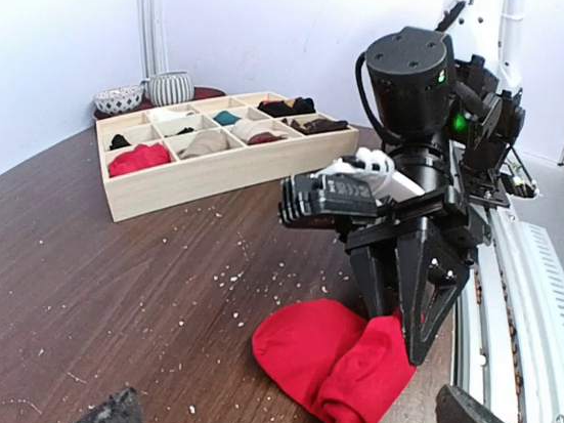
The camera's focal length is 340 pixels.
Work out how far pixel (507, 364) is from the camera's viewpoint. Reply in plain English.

In camera coordinates, pixel (507, 364) has a depth of 20.2 centimetres.

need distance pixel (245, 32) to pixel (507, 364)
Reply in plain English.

From pixel (245, 32) to pixel (507, 364) it is 77.4 centimetres.

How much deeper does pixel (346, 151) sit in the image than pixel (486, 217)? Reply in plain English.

From the viewpoint, pixel (346, 151) is farther than pixel (486, 217) by approximately 8.5 centimetres.

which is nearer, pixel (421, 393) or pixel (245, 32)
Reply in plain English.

Looking at pixel (421, 393) and pixel (245, 32), what sits nearer the lens is pixel (421, 393).

